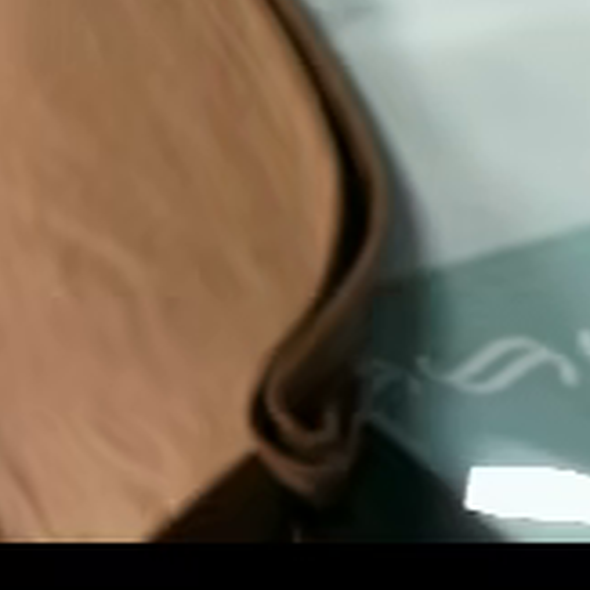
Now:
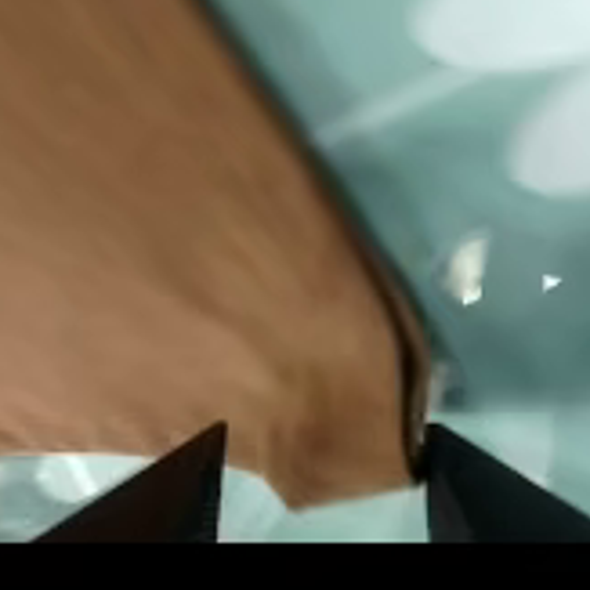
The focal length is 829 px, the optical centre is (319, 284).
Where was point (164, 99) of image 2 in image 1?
out of view
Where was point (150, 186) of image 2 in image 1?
out of view
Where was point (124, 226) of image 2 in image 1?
out of view
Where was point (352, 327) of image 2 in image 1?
out of view
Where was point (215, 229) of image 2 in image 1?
out of view
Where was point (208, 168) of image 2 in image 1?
out of view
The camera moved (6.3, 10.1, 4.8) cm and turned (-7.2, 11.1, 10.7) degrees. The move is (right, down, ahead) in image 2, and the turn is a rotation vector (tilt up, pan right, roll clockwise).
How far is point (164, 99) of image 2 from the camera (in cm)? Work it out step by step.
Same point in image 1: out of view, so can't triangulate
Estimated depth ≈ 15.5 cm
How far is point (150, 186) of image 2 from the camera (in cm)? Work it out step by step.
Same point in image 1: out of view, so can't triangulate
Estimated depth ≈ 17.2 cm
